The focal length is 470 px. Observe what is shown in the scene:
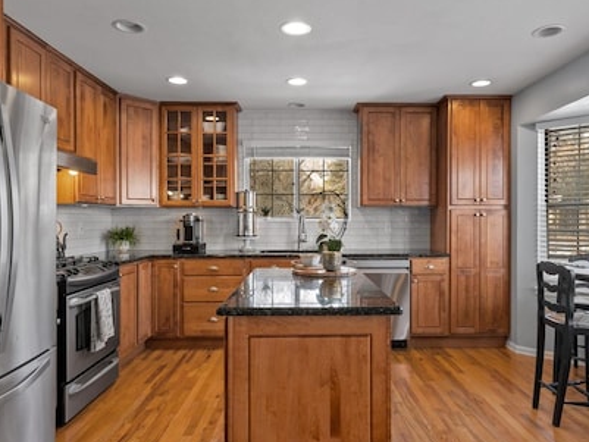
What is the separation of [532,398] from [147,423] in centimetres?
255

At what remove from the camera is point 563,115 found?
13.1 feet

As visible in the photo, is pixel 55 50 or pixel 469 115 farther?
pixel 469 115

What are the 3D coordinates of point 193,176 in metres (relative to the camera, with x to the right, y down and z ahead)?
(-1.06, -0.47, 4.99)

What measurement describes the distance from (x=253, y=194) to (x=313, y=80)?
58.7 inches

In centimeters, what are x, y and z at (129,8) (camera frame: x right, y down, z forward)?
(-93, -120, 267)

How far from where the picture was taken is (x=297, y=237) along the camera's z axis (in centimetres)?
528

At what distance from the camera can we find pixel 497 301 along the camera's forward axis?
4.55 metres

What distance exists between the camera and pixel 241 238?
5.19 m

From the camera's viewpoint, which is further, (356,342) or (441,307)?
(441,307)

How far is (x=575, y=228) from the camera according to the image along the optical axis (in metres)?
4.12

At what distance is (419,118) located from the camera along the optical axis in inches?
192

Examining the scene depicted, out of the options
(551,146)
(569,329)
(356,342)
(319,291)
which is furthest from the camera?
(551,146)

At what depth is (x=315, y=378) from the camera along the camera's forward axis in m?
1.88

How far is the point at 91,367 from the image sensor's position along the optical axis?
3263mm

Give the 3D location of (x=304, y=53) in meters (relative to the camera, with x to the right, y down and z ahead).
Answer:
(0.08, -1.21, 3.37)

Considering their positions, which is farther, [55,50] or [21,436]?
[55,50]

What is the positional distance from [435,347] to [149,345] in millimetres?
2802

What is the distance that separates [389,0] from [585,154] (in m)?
2.62

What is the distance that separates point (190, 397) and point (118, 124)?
2.71 meters

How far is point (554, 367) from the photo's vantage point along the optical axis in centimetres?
340

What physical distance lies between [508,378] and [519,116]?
7.74 feet

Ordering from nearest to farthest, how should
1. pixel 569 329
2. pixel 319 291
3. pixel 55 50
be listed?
pixel 319 291
pixel 569 329
pixel 55 50
